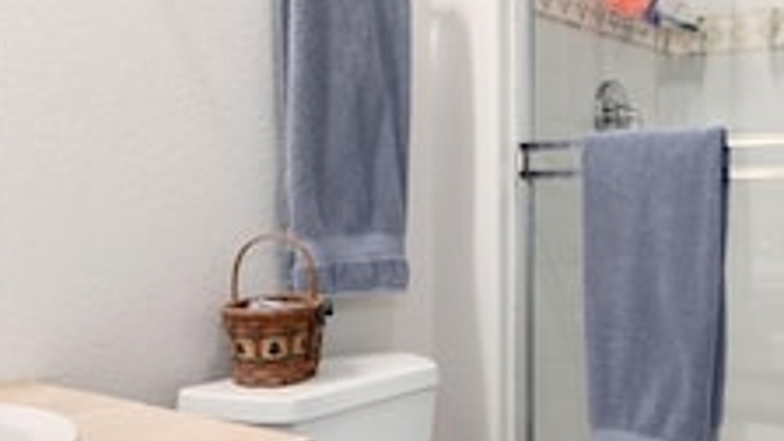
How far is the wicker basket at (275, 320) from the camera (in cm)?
148.4
